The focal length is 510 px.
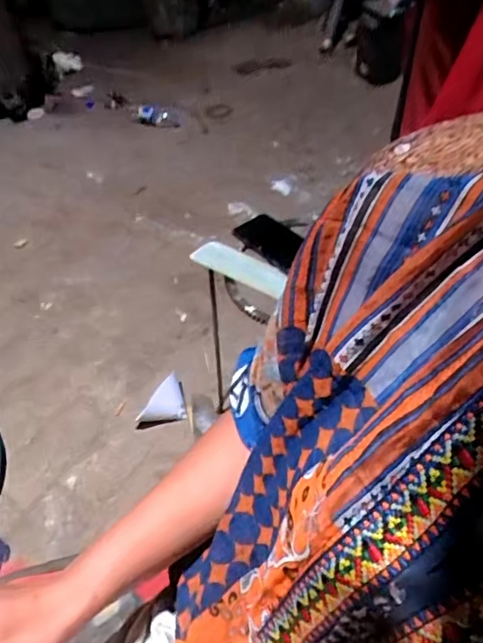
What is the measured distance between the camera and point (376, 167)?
0.865 feet

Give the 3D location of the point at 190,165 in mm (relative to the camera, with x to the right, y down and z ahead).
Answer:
(-168, -512, 1670)

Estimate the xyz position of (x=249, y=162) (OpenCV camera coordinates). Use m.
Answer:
(0.027, -0.532, 1.701)

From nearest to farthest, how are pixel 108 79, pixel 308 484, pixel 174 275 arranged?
pixel 308 484, pixel 174 275, pixel 108 79

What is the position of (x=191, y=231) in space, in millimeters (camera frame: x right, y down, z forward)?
(-145, -260, 1471)

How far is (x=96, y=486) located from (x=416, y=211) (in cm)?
91.4

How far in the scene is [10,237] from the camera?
1491mm

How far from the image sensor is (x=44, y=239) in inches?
58.06

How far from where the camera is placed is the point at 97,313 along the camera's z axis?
4.287ft

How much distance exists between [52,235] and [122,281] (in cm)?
29.1

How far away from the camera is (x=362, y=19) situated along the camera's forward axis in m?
1.89

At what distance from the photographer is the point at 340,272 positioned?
285 millimetres

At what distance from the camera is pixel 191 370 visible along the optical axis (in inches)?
45.23

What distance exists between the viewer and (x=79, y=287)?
1359mm

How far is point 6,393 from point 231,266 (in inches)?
27.19

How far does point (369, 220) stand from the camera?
264mm

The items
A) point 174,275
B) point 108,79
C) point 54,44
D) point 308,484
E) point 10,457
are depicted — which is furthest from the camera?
point 54,44

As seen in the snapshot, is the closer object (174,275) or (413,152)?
(413,152)

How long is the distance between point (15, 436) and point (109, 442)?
200mm

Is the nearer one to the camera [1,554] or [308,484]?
[308,484]

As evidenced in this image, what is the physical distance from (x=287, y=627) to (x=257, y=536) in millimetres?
70

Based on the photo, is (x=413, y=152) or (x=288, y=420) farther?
(x=288, y=420)

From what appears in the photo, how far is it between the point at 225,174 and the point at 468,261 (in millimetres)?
1493
